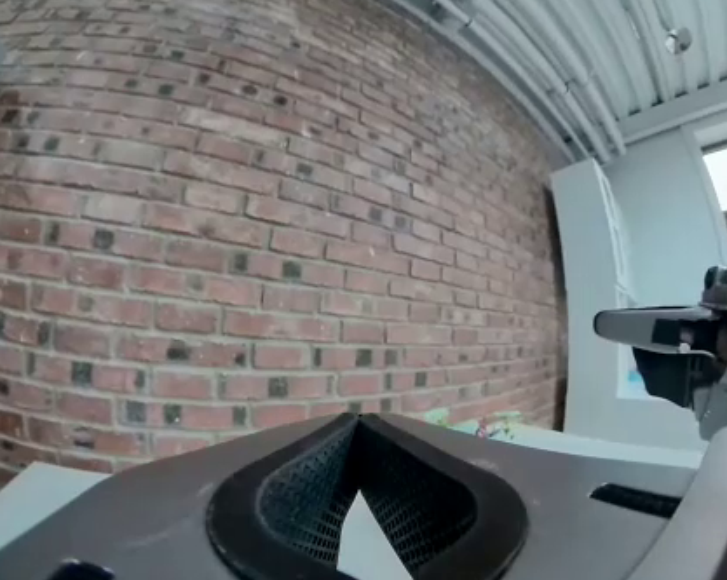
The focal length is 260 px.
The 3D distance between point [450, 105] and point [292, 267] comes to 93.6 centimeters.
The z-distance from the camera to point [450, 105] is 90.7 centimeters.
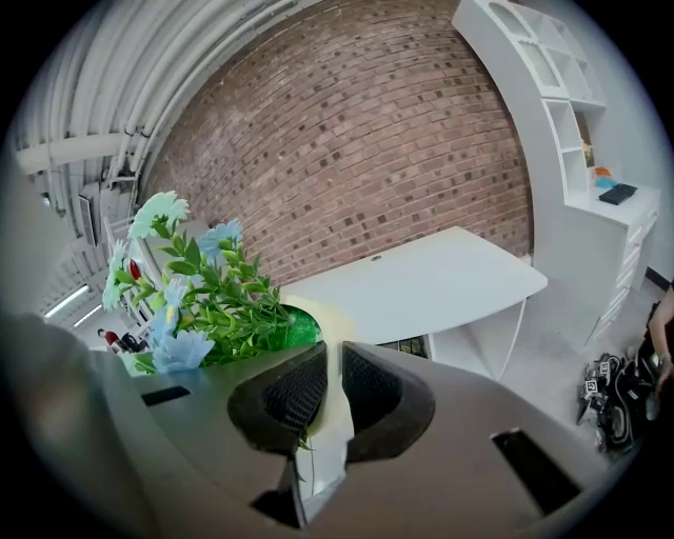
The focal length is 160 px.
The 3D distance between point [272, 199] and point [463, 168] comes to 110.6 centimeters.
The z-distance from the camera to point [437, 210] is 75.7 centimeters.
